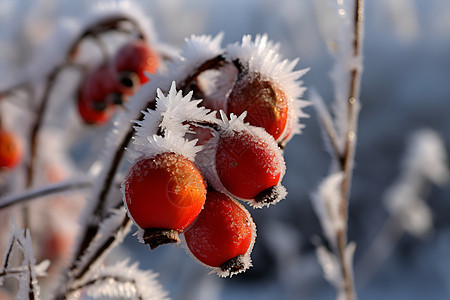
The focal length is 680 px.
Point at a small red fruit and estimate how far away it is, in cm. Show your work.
Pixel: (163, 196)
Edges: (156, 246), (168, 153)
Apparent size = sqrt((168 - 156)^2 + (246 - 153)^2) = 94 px
Actual size ≈ 1.5 cm
Distance = focal length * actual size / apparent size = 680 * 1.5 / 94 = 10.9 cm
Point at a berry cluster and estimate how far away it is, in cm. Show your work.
Pixel: (214, 150)
Edges: (182, 242), (258, 36)
Apparent size = sqrt((258 - 182)^2 + (242 - 36)^2) = 220 px
Actual size ≈ 3.7 cm
Distance = focal length * actual size / apparent size = 680 * 3.7 / 220 = 11.4 cm
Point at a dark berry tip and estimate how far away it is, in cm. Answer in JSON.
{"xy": [160, 237], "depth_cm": 10.9}
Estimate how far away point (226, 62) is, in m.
0.125
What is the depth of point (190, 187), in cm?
10.9
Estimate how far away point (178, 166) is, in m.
0.110
